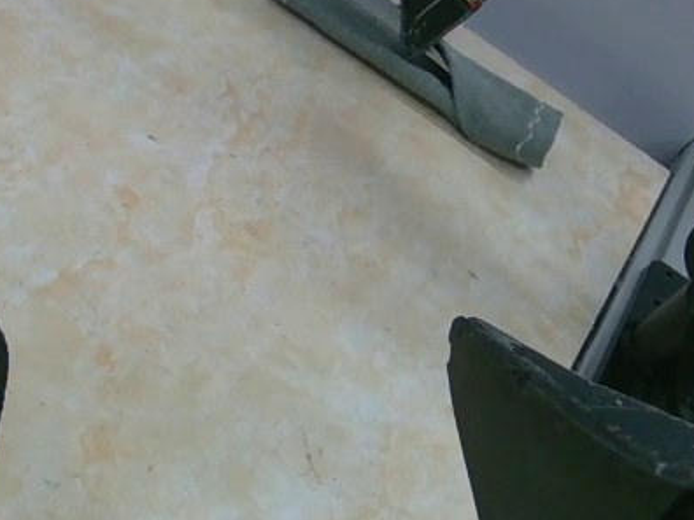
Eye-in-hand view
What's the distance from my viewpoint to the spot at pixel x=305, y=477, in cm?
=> 39.2 centimeters
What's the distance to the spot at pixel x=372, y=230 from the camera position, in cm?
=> 52.3 centimeters
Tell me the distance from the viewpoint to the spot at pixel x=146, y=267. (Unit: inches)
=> 16.8 inches
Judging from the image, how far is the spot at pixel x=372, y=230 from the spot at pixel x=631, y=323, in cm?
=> 19.3 centimeters
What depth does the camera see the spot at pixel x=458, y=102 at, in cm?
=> 61.9 centimeters
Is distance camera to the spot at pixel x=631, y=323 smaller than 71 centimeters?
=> Yes
